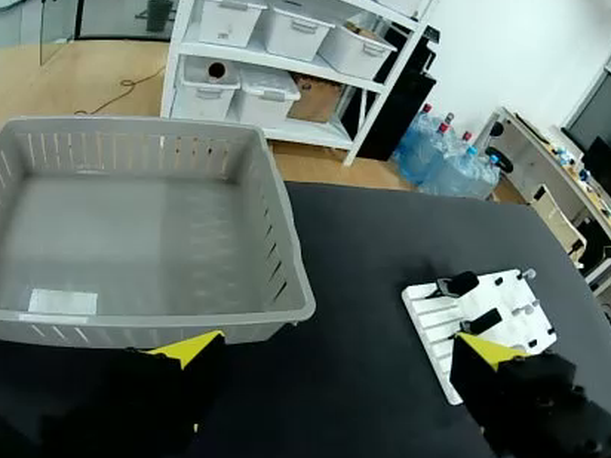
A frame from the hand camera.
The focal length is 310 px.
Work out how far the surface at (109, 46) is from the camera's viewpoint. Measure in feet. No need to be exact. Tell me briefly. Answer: Roughly 7 feet.
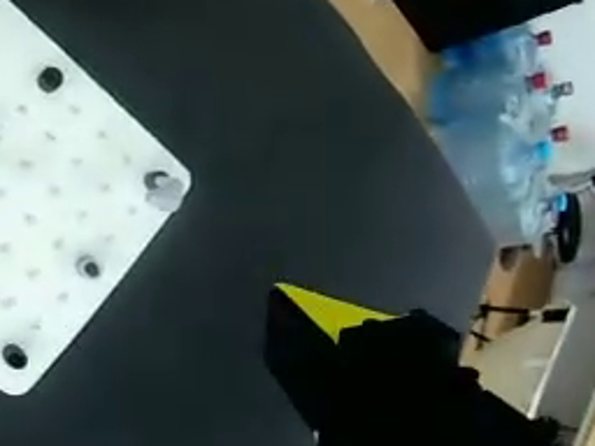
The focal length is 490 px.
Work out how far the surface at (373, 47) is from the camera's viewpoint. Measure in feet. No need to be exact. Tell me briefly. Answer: Roughly 5 feet.
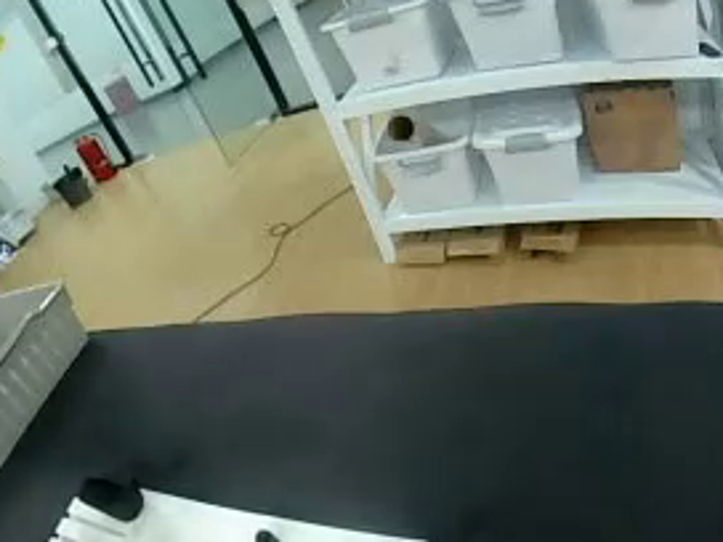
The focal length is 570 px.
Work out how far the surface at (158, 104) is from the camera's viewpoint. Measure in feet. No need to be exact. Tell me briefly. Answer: Roughly 13 feet.
